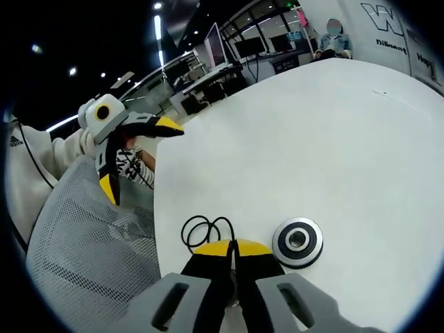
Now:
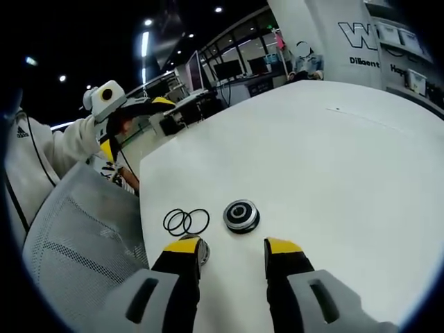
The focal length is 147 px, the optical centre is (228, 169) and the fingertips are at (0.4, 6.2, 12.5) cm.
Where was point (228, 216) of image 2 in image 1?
[280, 245]
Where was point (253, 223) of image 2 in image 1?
[315, 258]
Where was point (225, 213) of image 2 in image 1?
[276, 238]
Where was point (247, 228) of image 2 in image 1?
[307, 265]
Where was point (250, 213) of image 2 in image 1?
[315, 243]
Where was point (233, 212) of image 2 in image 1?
[288, 240]
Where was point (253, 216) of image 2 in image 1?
[318, 249]
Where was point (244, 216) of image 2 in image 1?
[305, 248]
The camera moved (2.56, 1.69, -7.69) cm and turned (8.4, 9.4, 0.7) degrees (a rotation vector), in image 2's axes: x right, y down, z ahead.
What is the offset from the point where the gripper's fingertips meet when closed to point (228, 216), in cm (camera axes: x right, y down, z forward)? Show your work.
In image 1: (280, 245)
Lens distortion: too large to triangulate
Estimated depth ~ 17.0 cm
Right of the camera ~ 0.0 cm
Down from the camera ~ 5.6 cm
Offset = (right, down, depth) - fingertips = (0.0, 5.6, 17.0) - (0.4, 6.2, 12.5) = (-0.4, -0.6, 4.5) cm
Between the fingers? no
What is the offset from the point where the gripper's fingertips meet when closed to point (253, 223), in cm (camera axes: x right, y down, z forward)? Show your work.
In image 1: (315, 258)
Lens distortion: too large to triangulate
Estimated depth ~ 15.9 cm
Right of the camera ~ 2.8 cm
Down from the camera ~ 6.2 cm
Offset = (right, down, depth) - fingertips = (2.8, 6.2, 15.9) - (0.4, 6.2, 12.5) = (2.4, 0.0, 3.4) cm
Between the fingers? no
